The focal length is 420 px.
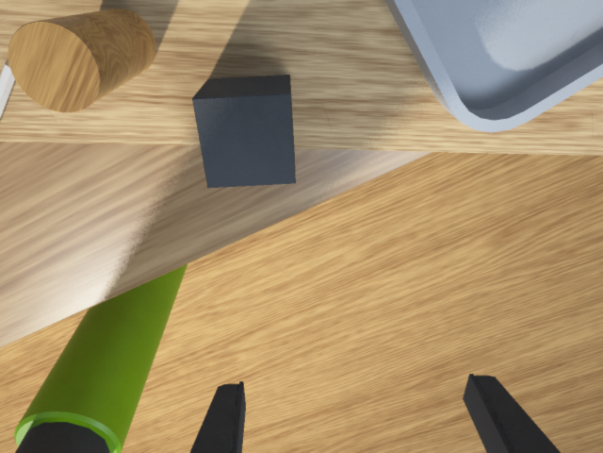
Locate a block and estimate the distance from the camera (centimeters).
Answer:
(246, 130), 20.1 centimeters

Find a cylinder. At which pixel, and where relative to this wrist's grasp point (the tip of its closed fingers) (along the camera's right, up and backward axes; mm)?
[80, 57], offset (-98, 113, -22)

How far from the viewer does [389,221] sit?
1.204m

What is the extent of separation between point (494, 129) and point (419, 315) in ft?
4.110

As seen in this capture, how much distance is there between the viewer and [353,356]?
1482 millimetres

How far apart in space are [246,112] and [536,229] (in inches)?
49.79

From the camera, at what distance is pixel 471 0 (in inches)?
8.38

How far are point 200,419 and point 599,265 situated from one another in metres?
1.515

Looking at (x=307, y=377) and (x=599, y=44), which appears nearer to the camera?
(x=599, y=44)

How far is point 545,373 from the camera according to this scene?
155.6cm

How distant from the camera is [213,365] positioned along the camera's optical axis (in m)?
1.487

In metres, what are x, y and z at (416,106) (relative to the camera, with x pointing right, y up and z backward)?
(0.067, 0.070, -0.243)

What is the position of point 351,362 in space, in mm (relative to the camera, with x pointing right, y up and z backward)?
(182, -490, -1499)

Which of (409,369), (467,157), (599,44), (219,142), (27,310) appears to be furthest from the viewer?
(409,369)

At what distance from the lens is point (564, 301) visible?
54.26 inches

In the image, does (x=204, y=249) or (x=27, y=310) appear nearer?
(x=204, y=249)

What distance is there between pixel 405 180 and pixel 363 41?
951 mm

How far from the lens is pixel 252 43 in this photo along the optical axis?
0.223 meters

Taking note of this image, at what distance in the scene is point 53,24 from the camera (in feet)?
0.483
